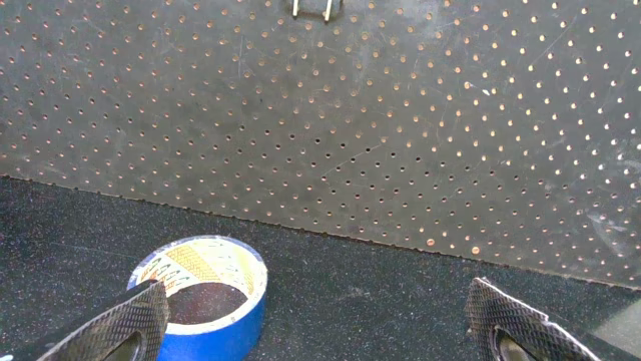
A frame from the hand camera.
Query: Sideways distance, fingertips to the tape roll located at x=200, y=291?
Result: Left by 9.9 cm
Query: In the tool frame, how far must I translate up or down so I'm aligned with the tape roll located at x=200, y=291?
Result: Down by 12.9 cm
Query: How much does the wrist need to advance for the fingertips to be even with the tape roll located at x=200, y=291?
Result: 11.8 cm
